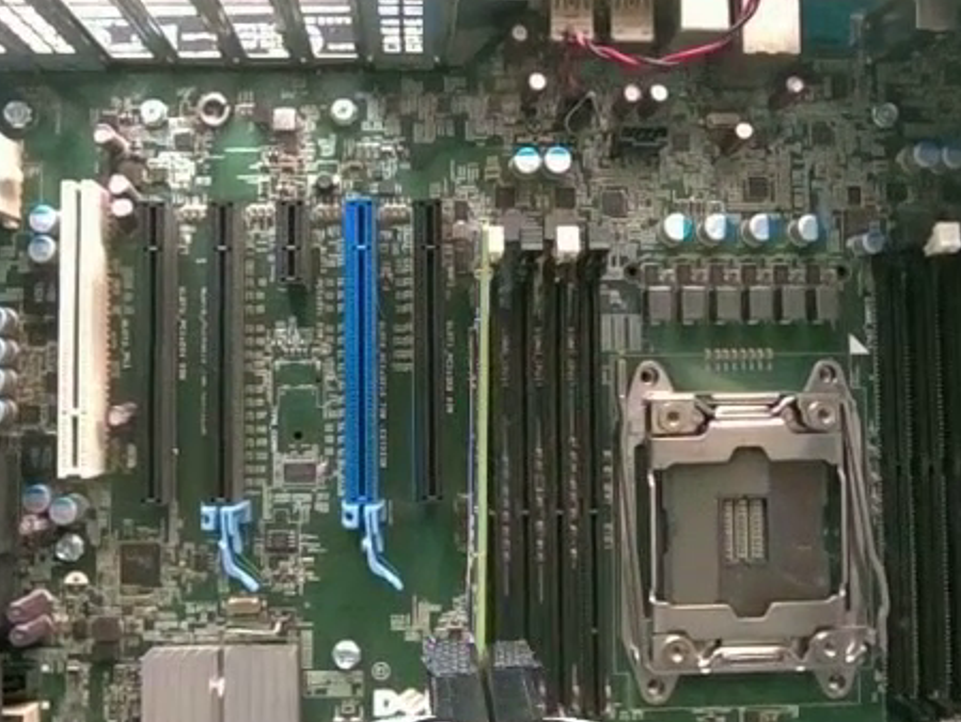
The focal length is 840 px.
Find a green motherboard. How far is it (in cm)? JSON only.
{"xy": [304, 503], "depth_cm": 25.5}
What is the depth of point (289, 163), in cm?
26.0
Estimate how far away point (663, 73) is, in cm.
26.5
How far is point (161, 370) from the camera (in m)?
0.246
